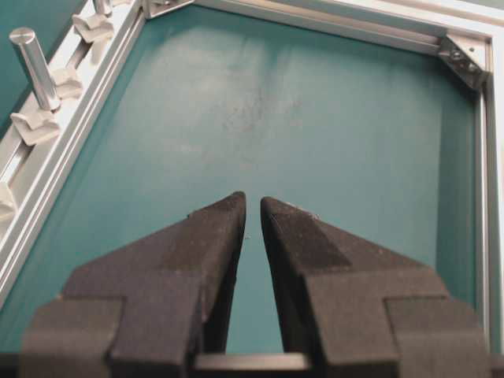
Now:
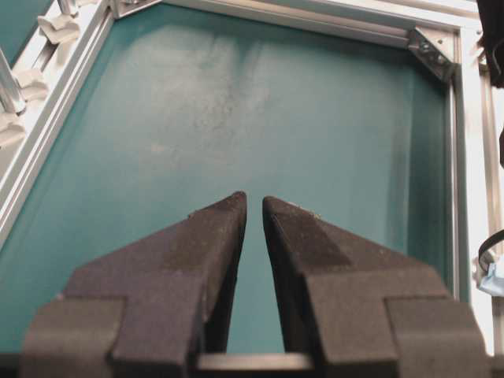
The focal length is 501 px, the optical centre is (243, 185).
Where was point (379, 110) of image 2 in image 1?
[409, 116]
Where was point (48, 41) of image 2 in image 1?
[82, 40]
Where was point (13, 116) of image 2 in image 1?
[48, 114]
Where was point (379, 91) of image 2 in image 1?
[408, 97]
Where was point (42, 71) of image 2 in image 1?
[76, 69]
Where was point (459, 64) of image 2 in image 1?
[491, 73]
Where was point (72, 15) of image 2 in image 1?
[106, 14]
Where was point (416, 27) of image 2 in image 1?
[448, 34]
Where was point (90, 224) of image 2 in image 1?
[120, 222]
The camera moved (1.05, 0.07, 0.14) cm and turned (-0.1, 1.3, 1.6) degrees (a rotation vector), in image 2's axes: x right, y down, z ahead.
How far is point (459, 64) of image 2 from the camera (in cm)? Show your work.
Match in image 1: (491, 73)
Lens distortion: small
Without the rotation = (491, 73) rotated by (0.1, -1.3, -1.6) degrees = (474, 67)
Disparity in x = 474 - 459 = 15 px
Pixels from centre = 474 - 243 = 231 px
Depth = (focal length * move right - pixels from centre * move ahead) / disparity = (501 * 1.05 - 231 * 0.14) / 15 = (526.05 - 32.34) / 15 = 493.71 / 15 = 32.9 cm
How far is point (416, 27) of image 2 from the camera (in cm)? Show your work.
Match in image 1: (448, 34)
Lens distortion: small
Without the rotation = (448, 34) rotated by (0.1, -1.3, -1.6) degrees = (431, 29)
Disparity in x = 431 - 416 = 15 px
Pixels from centre = 431 - 243 = 188 px
Depth = (focal length * move right - pixels from centre * move ahead) / disparity = (501 * 1.05 - 188 * 0.14) / 15 = (526.05 - 26.32) / 15 = 499.73 / 15 = 33.3 cm
